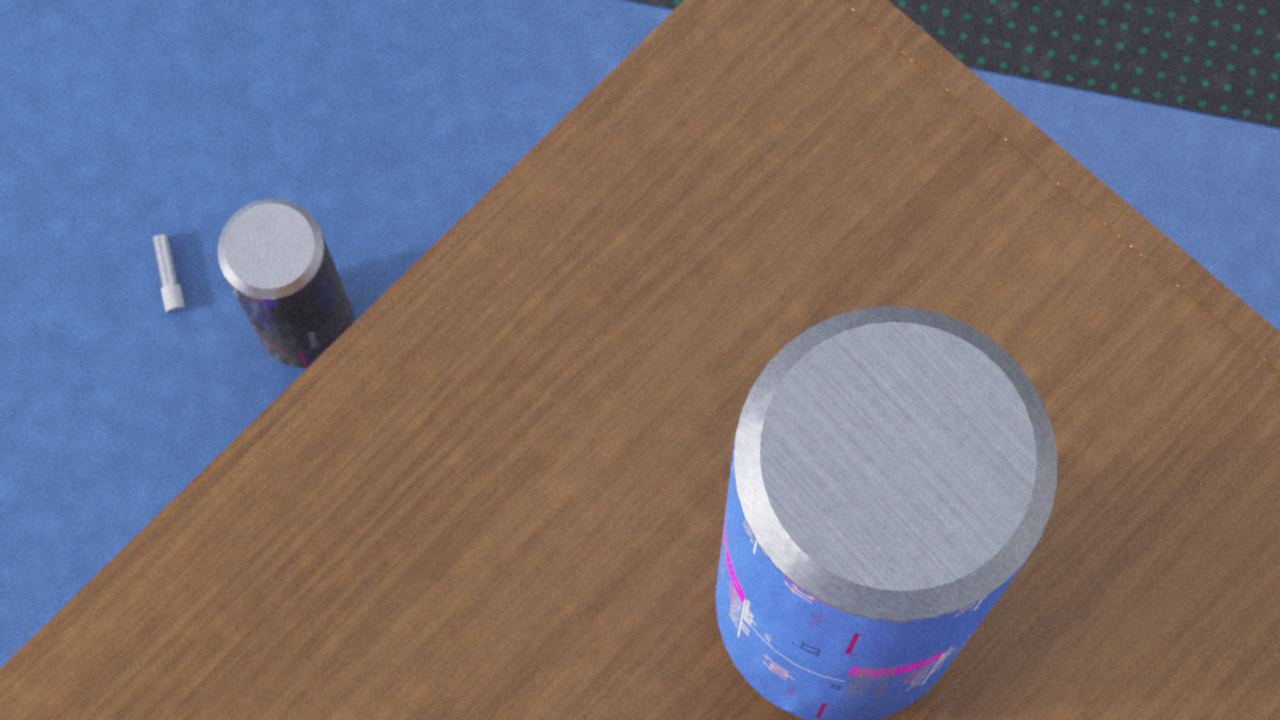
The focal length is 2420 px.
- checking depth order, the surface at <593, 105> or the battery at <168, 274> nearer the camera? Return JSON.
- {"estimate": "surface at <593, 105>"}
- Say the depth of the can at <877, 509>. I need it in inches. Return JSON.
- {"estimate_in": 15.4}
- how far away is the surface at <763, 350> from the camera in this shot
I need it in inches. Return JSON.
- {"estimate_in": 21.2}
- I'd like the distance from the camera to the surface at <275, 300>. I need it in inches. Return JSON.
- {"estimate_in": 47.6}
